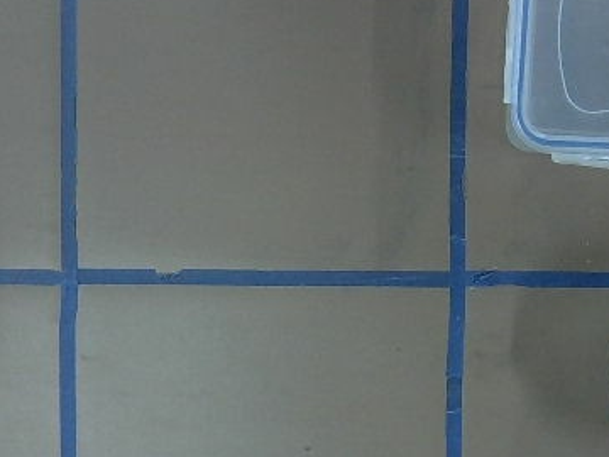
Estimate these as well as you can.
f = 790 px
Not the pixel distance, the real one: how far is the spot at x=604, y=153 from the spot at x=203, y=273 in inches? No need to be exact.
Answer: about 10 inches
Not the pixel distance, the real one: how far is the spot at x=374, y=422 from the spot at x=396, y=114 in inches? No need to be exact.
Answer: about 8 inches
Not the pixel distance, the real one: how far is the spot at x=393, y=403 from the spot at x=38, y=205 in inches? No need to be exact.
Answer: about 10 inches
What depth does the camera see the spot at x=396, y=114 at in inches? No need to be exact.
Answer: about 19 inches
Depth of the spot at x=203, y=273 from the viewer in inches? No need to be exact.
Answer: about 20 inches
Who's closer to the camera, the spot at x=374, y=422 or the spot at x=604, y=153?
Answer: the spot at x=604, y=153
